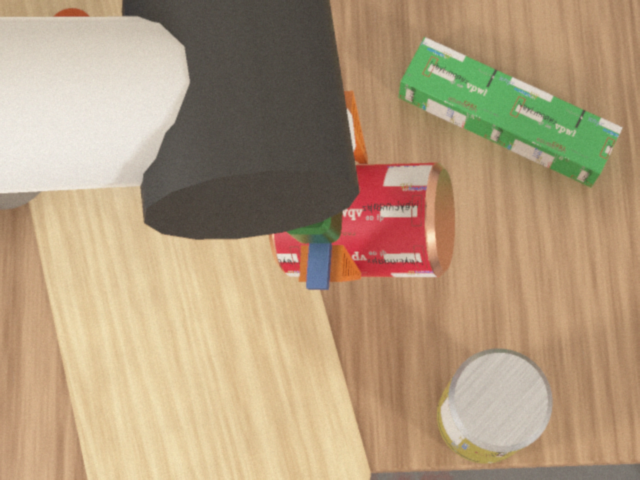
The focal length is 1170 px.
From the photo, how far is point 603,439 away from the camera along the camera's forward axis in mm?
929

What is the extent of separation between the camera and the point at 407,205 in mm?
728

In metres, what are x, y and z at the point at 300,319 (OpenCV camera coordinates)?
(-0.016, 0.065, 0.956)

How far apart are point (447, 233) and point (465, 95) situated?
23.6cm

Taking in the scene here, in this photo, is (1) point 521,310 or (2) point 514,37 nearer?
(1) point 521,310

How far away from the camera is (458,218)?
0.979 meters

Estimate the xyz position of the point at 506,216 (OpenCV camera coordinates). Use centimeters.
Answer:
(15.6, -2.0, 97.9)

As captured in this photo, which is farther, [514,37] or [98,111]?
[514,37]

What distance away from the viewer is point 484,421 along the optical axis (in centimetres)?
82.5

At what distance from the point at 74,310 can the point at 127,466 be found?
0.444 feet

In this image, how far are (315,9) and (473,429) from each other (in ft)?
1.260

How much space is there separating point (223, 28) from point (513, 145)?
1.657 ft

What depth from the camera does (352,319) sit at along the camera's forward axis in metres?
0.958

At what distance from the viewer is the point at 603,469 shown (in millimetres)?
1837

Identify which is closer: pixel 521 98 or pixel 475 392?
pixel 475 392

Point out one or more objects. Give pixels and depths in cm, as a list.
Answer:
- box (508, 112): 96.3 cm

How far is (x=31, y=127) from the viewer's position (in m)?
0.497

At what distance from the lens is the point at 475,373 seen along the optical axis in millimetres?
834
